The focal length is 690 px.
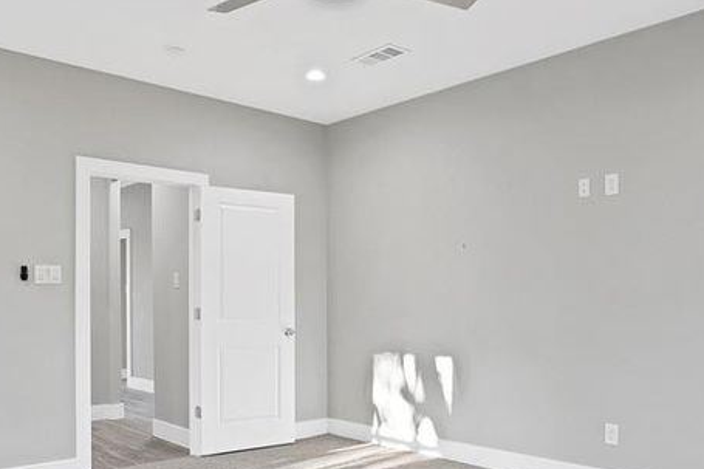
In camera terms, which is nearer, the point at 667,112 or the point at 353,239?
the point at 667,112

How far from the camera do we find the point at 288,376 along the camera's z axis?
5674 mm

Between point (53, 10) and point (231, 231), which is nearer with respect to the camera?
point (53, 10)

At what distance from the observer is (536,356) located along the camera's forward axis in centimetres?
472

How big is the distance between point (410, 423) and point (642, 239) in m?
2.21

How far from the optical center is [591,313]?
448 cm

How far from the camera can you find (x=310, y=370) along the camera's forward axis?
601cm

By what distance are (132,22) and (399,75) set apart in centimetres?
191

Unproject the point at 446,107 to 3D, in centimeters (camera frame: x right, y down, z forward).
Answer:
(68, -92, 544)

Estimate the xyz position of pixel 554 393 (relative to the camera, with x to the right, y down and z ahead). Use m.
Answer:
(1.31, 1.05, 4.59)

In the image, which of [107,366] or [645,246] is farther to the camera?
[107,366]

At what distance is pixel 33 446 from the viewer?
4.14 m

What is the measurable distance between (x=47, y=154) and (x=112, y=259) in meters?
3.32

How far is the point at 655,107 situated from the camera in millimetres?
4340

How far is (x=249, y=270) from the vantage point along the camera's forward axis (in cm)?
556

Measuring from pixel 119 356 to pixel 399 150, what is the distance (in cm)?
417

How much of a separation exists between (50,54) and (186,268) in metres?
1.97

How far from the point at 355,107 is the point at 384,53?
126cm

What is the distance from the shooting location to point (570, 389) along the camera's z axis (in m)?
4.52

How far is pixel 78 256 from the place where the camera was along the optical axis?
4.48 m

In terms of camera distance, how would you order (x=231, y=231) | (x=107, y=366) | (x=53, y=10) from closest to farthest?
(x=53, y=10) < (x=231, y=231) < (x=107, y=366)

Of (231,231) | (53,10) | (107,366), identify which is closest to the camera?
(53,10)

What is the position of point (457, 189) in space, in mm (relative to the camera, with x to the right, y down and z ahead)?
(757, -310, 5311)
